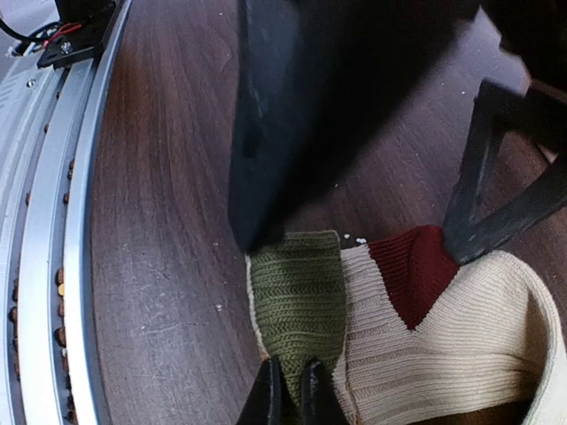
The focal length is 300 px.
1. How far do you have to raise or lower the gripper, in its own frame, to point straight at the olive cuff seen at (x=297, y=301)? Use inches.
Go 1.0 in up.
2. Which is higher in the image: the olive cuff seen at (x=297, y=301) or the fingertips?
The olive cuff seen at (x=297, y=301) is higher in the image.
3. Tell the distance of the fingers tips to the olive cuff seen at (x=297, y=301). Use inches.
I estimate 1.0 in.
